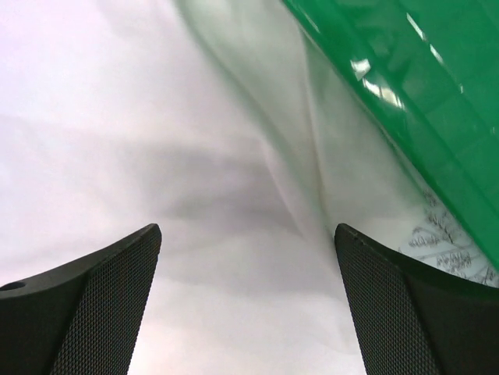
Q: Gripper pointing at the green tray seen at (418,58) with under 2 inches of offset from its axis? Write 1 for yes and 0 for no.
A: 0
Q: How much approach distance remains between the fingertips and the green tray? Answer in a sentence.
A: Depth-wise, along the approach, the green tray lies in front of the fingers by 2.4 inches.
